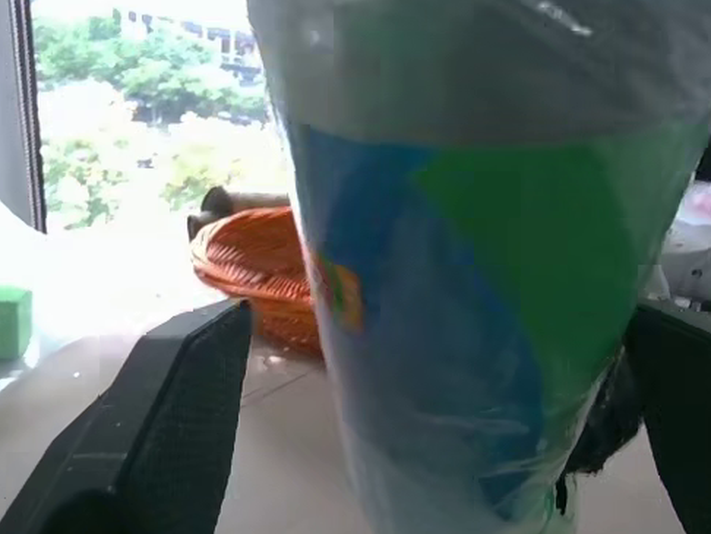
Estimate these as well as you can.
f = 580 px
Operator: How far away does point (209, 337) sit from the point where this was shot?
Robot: 81 mm
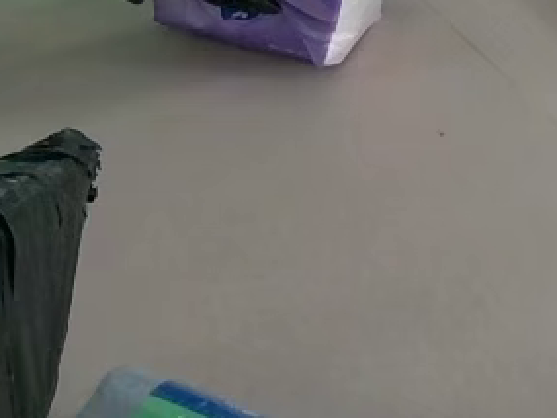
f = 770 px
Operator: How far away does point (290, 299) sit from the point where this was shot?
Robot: 285 mm
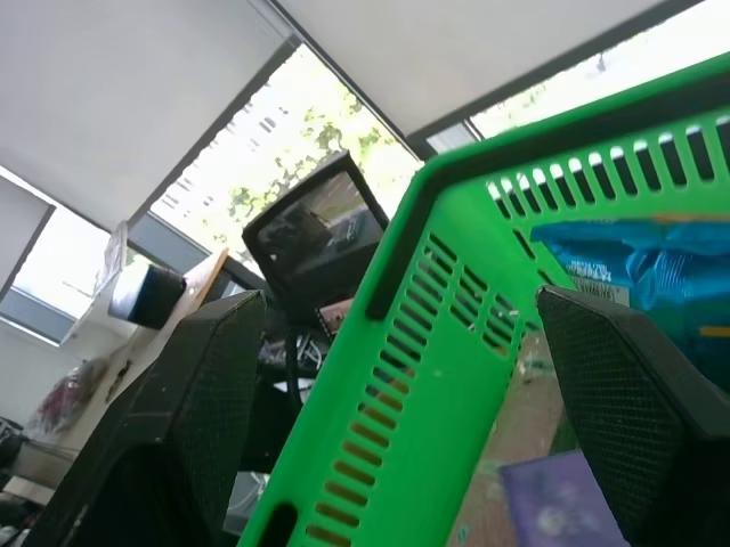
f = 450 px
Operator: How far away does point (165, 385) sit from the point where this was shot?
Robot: 65 mm
